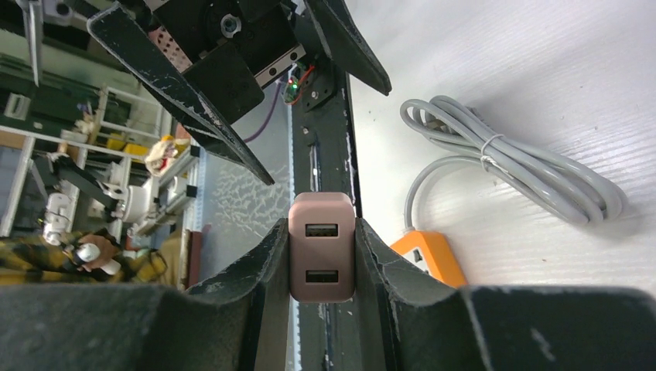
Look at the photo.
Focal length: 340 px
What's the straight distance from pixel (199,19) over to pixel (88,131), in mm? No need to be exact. 4613 mm
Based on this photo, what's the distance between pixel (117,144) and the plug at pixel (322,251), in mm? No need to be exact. 4679 mm
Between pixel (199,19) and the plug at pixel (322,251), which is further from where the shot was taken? Pixel (199,19)
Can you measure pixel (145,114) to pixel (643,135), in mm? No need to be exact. 4976 mm
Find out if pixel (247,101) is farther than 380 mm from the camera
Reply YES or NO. NO
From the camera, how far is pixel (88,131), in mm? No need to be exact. 3899 mm
